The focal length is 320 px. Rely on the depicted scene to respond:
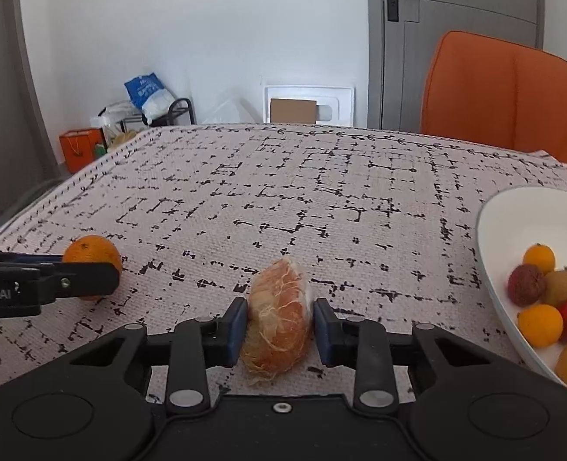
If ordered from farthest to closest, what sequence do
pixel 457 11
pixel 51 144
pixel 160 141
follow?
pixel 51 144, pixel 457 11, pixel 160 141

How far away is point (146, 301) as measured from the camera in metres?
0.192

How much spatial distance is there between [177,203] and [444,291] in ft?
0.743

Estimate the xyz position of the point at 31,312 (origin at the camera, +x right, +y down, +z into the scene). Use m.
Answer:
(-0.105, 0.035, 0.103)

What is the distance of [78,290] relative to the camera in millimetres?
141

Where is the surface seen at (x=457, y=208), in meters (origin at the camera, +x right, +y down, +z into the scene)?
(0.145, -0.018, 0.245)

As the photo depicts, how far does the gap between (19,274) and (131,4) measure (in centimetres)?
211.6

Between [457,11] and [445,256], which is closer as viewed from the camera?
[445,256]

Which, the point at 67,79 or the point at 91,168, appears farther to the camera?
the point at 67,79

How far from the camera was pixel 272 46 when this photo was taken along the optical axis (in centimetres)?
147.1

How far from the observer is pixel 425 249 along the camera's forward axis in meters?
0.213

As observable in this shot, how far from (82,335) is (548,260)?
299 millimetres

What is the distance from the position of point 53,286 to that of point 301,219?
0.177 metres

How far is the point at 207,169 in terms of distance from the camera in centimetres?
33.8

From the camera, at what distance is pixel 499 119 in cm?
54.1

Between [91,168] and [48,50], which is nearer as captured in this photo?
[91,168]

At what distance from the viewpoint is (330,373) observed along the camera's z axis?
146 millimetres

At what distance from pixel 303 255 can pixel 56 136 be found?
2.795 metres

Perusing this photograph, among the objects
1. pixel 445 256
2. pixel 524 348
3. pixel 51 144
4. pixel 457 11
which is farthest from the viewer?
pixel 51 144

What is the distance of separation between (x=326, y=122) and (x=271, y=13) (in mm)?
643

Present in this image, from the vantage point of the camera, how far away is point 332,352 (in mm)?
95

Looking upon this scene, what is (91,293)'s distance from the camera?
0.493 feet

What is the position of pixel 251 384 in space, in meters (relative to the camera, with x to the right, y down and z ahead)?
(-0.015, 0.072, 0.140)
